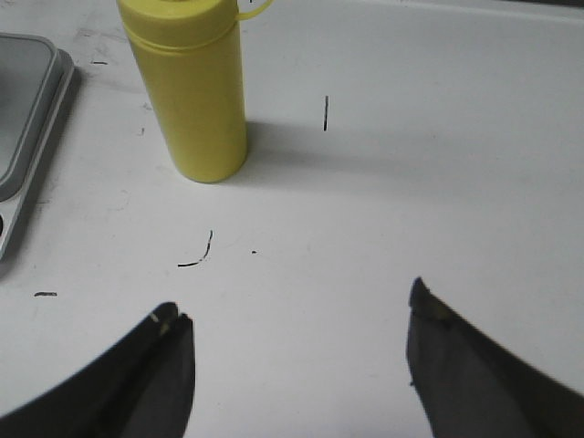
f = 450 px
Teleop check — nudging the hand 9 cm forward, would it still be short of the bottle at (183, 40)? True or false? -> True.
In the wrist camera image, what side-to-side and up-down translation aligns the tool tip with the bottle at (183, 40)? (Unit: cm) -> Left 5.7 cm, up 7.0 cm.
